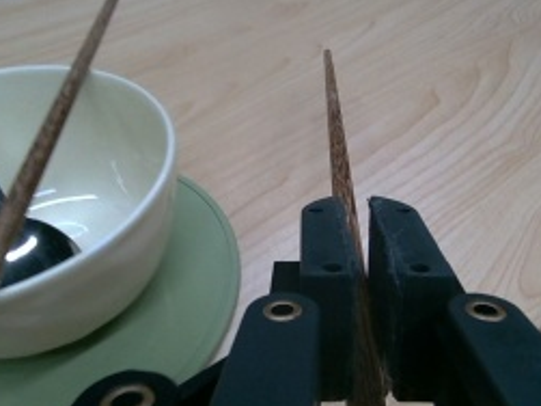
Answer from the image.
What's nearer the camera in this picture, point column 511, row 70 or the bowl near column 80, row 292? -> the bowl near column 80, row 292
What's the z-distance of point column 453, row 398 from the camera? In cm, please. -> 7.0 cm
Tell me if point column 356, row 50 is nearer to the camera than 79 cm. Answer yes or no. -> yes
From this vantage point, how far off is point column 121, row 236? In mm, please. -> 141 mm
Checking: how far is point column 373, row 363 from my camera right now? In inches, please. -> 3.4 in
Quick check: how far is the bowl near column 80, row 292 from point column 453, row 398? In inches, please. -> 4.4 in
